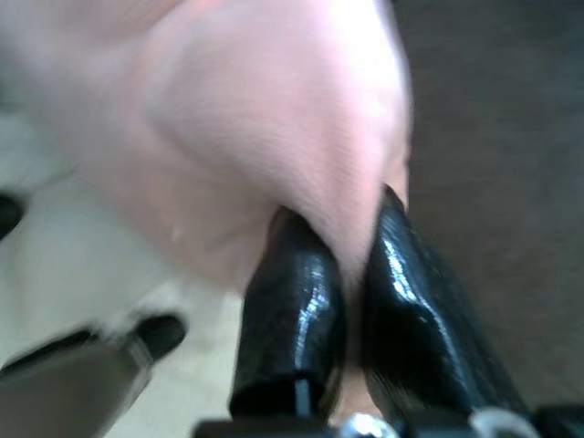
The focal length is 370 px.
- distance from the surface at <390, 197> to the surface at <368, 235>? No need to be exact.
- 9 mm
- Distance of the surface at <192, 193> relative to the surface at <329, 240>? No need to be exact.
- 52 mm
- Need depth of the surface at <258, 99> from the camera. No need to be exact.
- 67 mm
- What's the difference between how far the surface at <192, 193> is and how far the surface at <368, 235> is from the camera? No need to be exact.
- 39 mm
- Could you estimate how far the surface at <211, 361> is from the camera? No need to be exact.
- 640 mm
